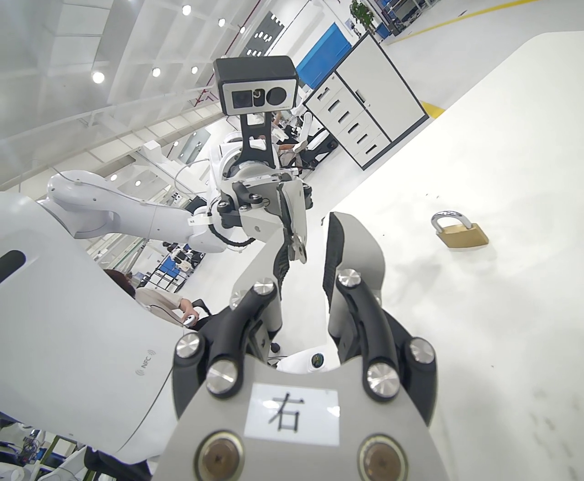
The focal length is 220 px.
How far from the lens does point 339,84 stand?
1.93m

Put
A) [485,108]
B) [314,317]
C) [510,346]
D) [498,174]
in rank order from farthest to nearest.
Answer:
[314,317] → [485,108] → [498,174] → [510,346]

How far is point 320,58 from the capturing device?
6.639 feet

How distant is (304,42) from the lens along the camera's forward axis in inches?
205.91

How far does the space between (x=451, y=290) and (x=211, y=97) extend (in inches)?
303.03

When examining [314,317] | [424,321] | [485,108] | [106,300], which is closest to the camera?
[424,321]

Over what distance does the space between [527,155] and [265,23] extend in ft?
23.09

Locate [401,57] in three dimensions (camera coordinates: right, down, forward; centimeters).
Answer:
(196.8, -325.8, 399.1)

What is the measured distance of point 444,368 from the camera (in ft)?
0.66

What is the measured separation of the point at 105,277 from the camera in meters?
0.36

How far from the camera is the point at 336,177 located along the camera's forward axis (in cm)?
296.5

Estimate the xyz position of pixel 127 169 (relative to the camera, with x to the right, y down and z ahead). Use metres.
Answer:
(-3.888, -1.339, 4.679)

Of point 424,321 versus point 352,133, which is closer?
point 424,321

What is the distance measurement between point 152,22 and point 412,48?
4644mm

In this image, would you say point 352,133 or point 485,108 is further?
point 352,133

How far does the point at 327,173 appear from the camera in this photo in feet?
11.04

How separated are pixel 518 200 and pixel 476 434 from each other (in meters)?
0.24

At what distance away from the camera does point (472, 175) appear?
0.31 meters

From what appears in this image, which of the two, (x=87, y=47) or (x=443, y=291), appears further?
(x=87, y=47)

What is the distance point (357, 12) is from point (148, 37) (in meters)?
4.45

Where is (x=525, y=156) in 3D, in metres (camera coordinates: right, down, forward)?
(0.288, -0.091, 0.258)

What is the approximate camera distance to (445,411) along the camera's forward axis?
178 millimetres

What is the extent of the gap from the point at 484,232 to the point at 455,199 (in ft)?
0.25
